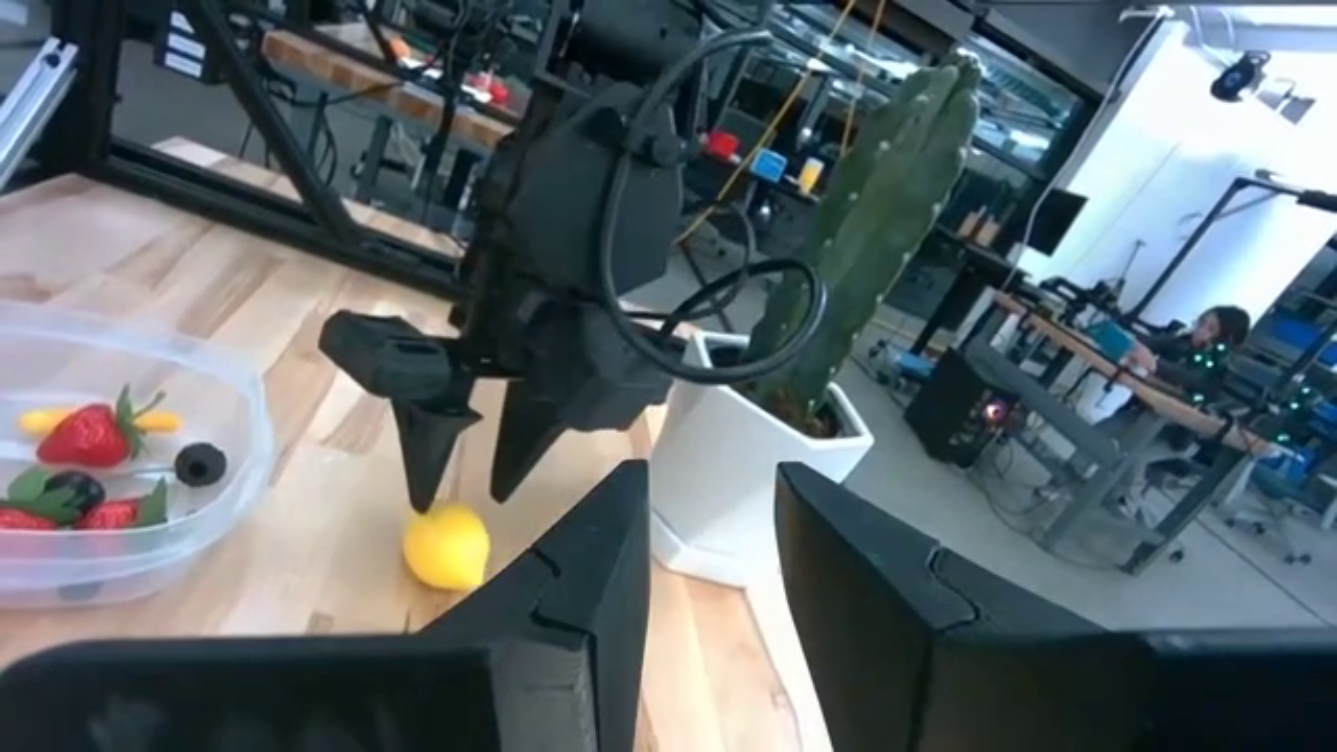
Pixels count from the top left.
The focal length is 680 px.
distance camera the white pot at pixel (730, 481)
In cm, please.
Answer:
Roughly 44.8 centimeters from the viewpoint.
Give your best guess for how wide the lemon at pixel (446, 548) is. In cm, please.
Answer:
I'd put it at 4.6 centimeters.
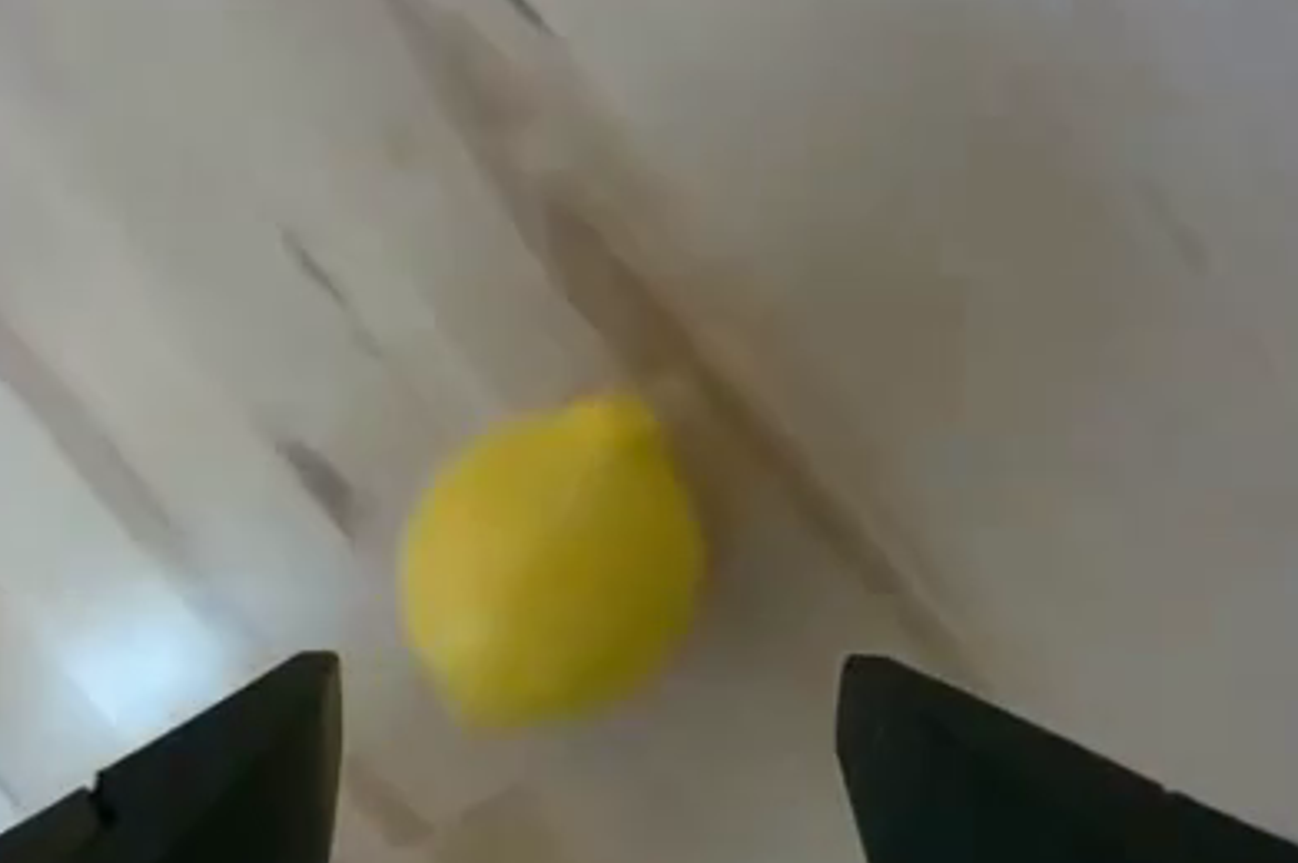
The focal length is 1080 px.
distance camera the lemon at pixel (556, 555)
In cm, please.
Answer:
Roughly 15.4 centimeters from the viewpoint.
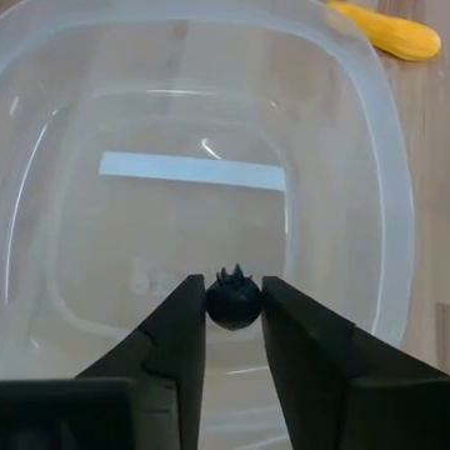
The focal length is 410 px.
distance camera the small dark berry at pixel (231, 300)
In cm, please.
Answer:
Roughly 10.4 centimeters from the viewpoint.
